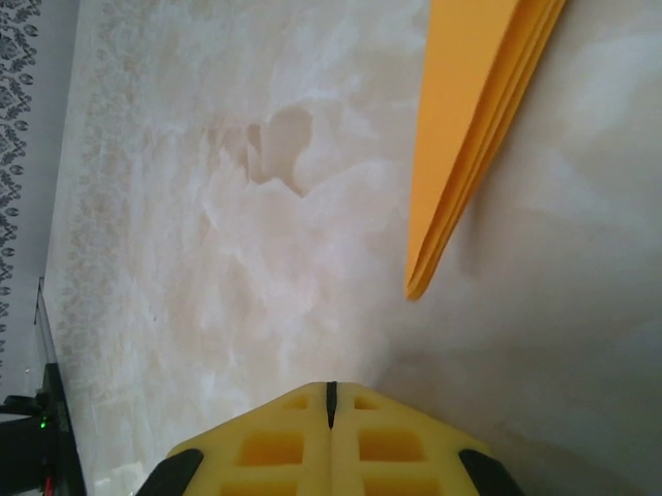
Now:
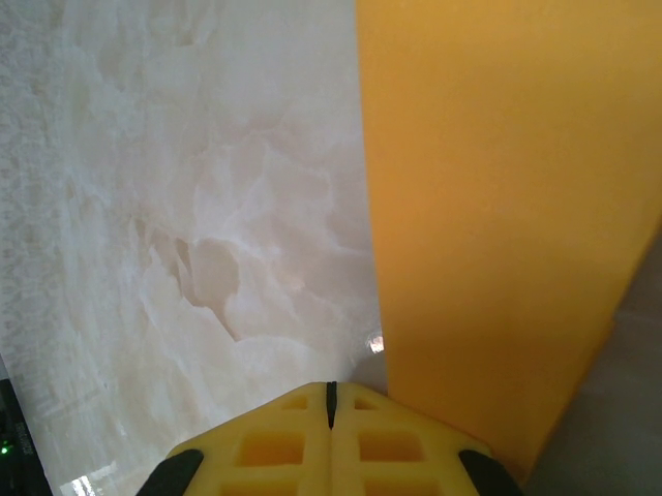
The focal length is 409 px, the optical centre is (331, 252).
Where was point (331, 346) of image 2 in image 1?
[410, 148]
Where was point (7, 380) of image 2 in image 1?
[55, 363]
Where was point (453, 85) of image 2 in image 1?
out of view
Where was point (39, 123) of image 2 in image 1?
[126, 93]
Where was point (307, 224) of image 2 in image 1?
[389, 39]
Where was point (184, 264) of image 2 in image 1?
[254, 147]
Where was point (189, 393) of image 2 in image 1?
[245, 280]
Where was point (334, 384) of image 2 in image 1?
on the gripper
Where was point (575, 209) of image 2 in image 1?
out of view
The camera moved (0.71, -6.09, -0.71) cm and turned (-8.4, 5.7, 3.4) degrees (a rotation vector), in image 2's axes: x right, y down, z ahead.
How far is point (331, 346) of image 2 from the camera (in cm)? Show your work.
Match in image 1: (410, 148)
Lens distortion: small
Without the rotation = (410, 148) rotated by (8.4, -5.7, -3.4) degrees = (363, 80)
Parallax in y = 80 - 346 = -266 px
Pixels from centre = 80 - 252 = -172 px
Depth = (focal length * move down - pixels from centre * move ahead) / parallax = (409 * (-6.09) - (-172) * (-0.71)) / (-266) = (-2490.81 - 122.12) / (-266) = -2612.93 / (-266) = 9.8 cm
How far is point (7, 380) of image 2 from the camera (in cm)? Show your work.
Match in image 1: (55, 363)
Lens distortion: small
Without the rotation = (55, 363) rotated by (8.4, -5.7, -3.4) degrees = (8, 324)
Parallax in y = 324 - 380 = -56 px
Pixels from centre = 324 - 252 = 72 px
Depth = (focal length * move down - pixels from centre * move ahead) / parallax = (409 * (-6.09) - 72 * (-0.71)) / (-56) = (-2490.81 - (-51.12)) / (-56) = -2439.69 / (-56) = 43.6 cm
